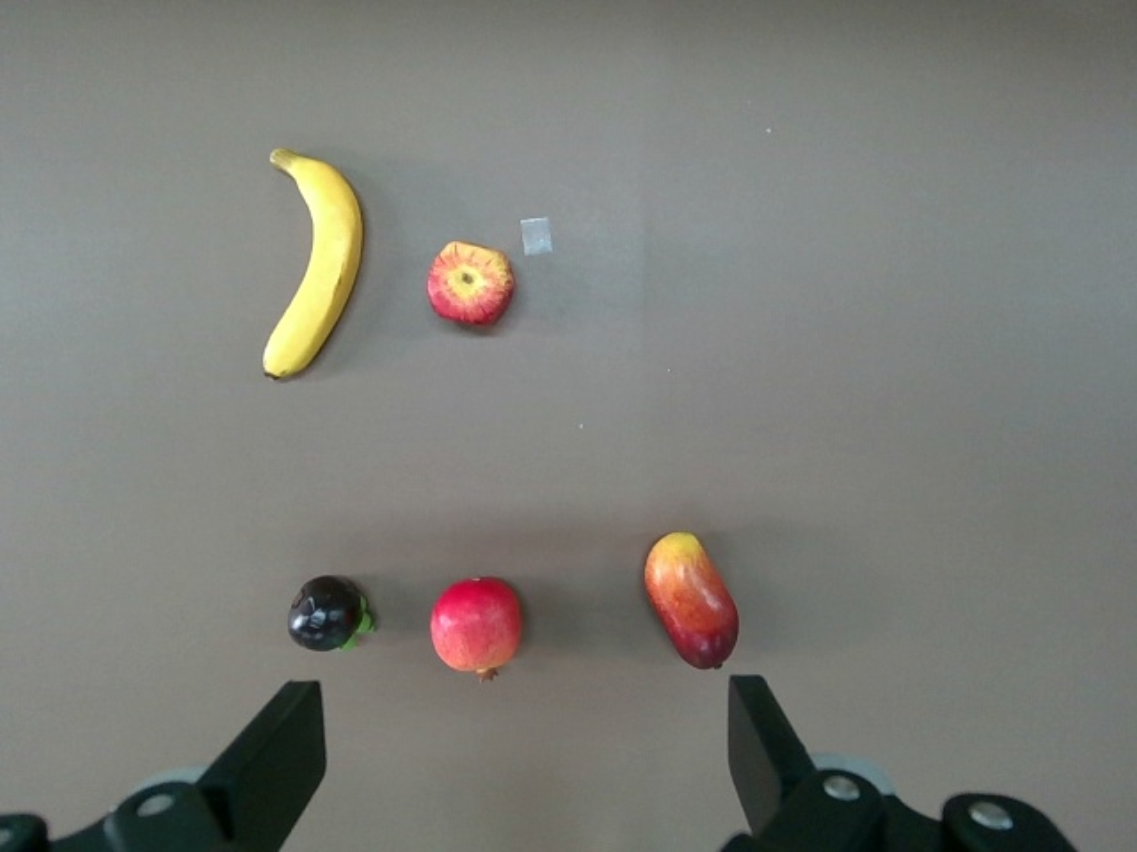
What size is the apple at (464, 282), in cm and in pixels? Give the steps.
Physical span ≈ 6.7 cm
Edge pixels: (428, 273), (510, 294)
Apparent span = √((510 - 428)² + (294 - 273)²) = 85 px
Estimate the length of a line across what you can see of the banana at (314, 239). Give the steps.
Physical span ≈ 16.6 cm
Edge pixels: (310, 360), (317, 160)
Apparent span = √((317 - 310)² + (360 - 160)²) = 200 px
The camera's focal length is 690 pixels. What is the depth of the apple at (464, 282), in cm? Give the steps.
Depth = focal length × physical span / apparent span = 690 × 6.7 / 85 = 54.4 cm
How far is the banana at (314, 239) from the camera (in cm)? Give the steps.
Depth = focal length × physical span / apparent span = 690 × 16.6 / 200 = 57.3 cm
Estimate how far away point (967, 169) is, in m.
0.582
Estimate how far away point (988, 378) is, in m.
0.601
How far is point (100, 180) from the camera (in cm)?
58.6
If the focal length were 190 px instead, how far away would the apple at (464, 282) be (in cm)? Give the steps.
Depth = focal length × physical span / apparent span = 190 × 6.7 / 85 = 15.0 cm
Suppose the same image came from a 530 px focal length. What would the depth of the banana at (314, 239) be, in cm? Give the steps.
Depth = focal length × physical span / apparent span = 530 × 16.6 / 200 = 44.0 cm
